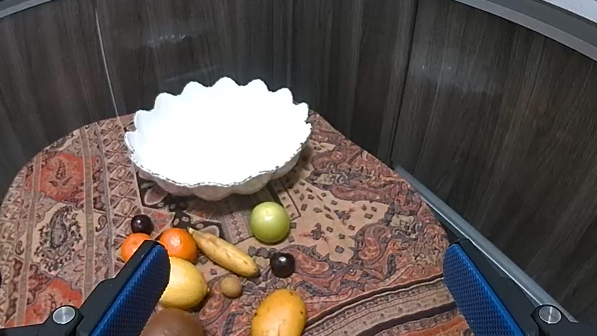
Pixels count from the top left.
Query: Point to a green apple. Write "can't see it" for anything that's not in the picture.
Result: x=269, y=221
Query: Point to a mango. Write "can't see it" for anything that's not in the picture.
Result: x=278, y=324
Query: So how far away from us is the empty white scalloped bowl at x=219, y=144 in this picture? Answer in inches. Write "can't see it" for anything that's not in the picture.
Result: 21.6in
